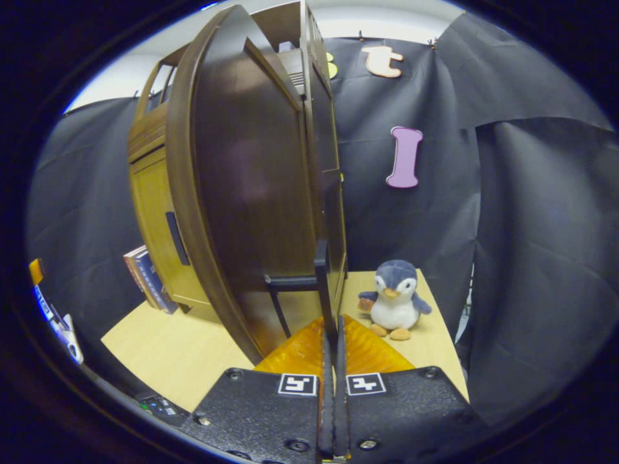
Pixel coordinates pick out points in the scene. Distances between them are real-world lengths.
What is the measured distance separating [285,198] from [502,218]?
2.430 ft

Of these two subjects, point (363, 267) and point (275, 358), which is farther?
point (363, 267)

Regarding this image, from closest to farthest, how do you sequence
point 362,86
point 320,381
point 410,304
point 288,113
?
point 320,381, point 288,113, point 410,304, point 362,86

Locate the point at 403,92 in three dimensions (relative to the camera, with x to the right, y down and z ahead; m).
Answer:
(0.386, -0.703, 0.626)

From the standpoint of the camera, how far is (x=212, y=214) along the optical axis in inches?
3.58

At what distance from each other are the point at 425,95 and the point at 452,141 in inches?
11.40

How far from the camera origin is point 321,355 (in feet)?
0.297

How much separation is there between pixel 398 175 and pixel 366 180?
4.86 inches

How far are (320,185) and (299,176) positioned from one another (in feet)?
0.156

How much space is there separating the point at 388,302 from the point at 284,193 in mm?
274

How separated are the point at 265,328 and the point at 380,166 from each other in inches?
28.61

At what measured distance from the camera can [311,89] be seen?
0.229 metres

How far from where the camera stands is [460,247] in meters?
0.687

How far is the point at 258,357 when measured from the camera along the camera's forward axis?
4.52 inches

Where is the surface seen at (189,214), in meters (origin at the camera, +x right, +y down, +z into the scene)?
(-0.054, -0.009, 0.081)

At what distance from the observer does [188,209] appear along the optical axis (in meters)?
0.080

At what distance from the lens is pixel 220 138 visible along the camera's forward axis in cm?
9.1

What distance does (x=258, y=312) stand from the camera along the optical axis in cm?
12.5

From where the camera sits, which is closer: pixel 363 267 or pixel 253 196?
pixel 253 196

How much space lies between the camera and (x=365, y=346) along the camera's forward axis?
0.095 metres

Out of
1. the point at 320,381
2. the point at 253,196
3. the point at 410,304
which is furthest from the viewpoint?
the point at 410,304

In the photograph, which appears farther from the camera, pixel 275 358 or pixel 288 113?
pixel 288 113

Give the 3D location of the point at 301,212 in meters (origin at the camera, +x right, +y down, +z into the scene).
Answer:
(-0.009, -0.025, 0.235)
